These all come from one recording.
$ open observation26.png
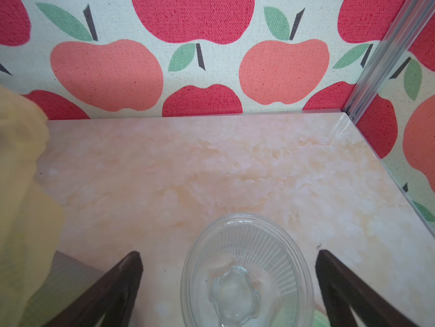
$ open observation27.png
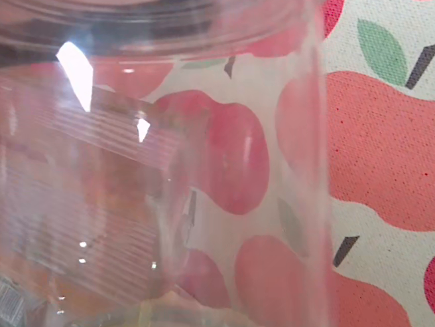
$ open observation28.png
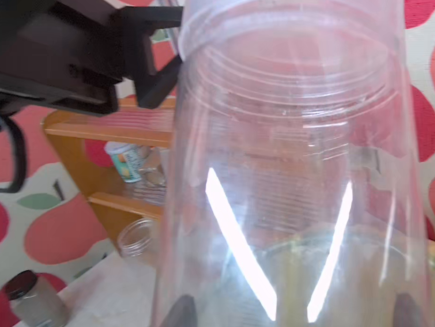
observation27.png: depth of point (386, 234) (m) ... 0.530
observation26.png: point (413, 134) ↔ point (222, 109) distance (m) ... 0.390
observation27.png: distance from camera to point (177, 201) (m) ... 0.061
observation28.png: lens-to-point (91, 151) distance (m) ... 0.636
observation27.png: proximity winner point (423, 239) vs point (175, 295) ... point (175, 295)
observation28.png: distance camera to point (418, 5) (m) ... 0.346
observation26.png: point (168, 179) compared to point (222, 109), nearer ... point (168, 179)
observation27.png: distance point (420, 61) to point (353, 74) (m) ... 0.057
